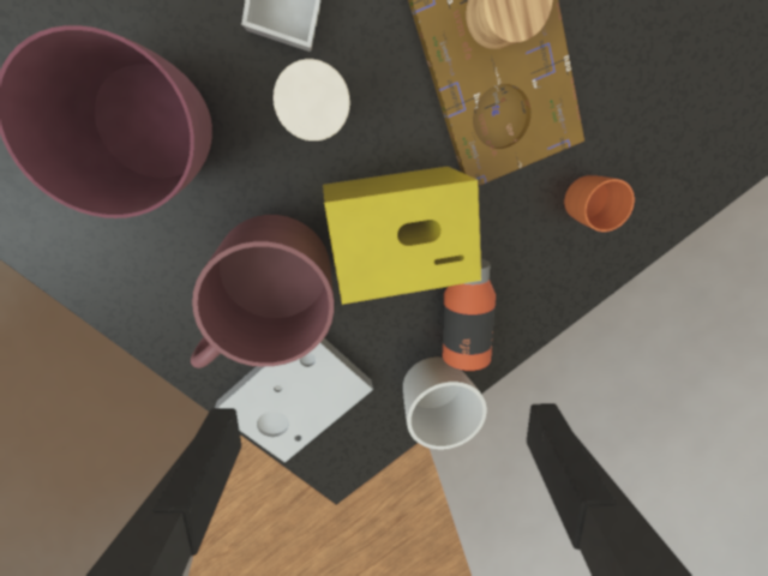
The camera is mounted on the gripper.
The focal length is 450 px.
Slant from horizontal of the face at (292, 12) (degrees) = 0
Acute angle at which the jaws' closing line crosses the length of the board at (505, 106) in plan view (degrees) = 69
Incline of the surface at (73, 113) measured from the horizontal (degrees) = 81
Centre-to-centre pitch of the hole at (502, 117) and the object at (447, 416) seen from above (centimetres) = 24.5
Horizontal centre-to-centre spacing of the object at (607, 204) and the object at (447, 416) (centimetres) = 21.7
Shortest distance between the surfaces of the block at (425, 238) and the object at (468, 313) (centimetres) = 0.4
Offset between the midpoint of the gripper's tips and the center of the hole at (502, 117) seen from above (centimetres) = 14.6
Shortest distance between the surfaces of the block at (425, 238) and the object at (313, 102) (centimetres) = 3.7
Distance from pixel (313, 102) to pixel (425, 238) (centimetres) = 11.4
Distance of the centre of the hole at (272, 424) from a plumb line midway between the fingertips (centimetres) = 19.7
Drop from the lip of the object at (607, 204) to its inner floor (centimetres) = 3.1
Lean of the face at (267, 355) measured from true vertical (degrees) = 0
